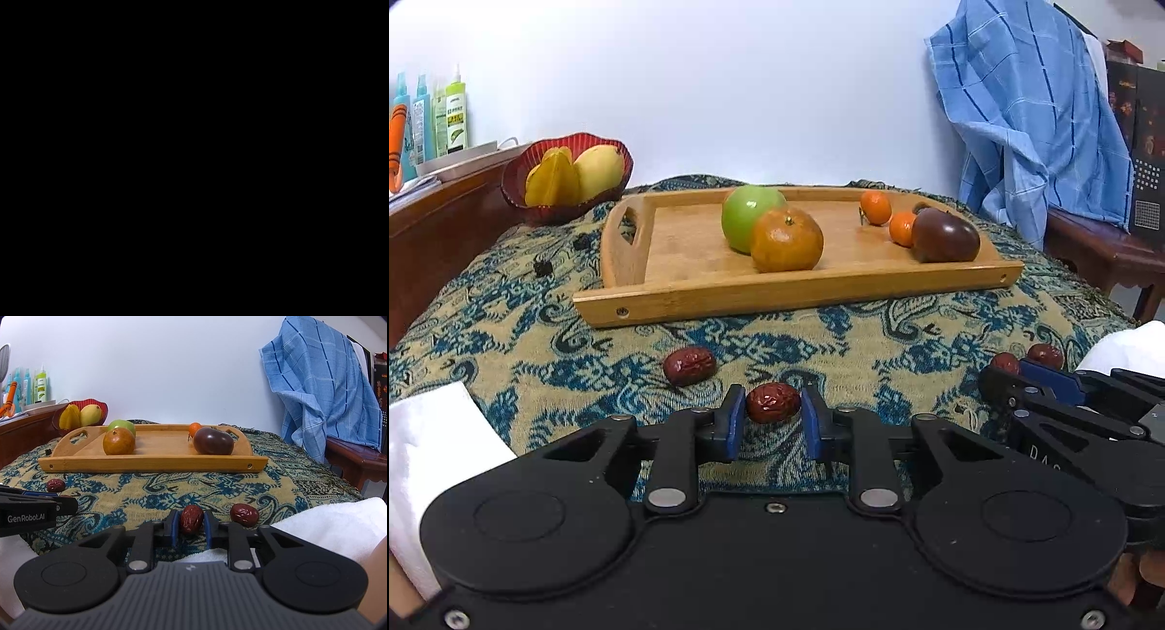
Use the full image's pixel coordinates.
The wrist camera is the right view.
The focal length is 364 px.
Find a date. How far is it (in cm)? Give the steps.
Location: (773, 402)
Opposite edges: (773, 382), (773, 423)
Span in pixels = 423 - 382 = 41 px
Physical span ≈ 2.0 cm
Depth = focal length · physical span / span in pixels = 364 · 2.0 / 41 = 17.8 cm
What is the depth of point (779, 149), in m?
0.731
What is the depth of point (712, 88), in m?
0.640
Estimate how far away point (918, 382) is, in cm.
20.5
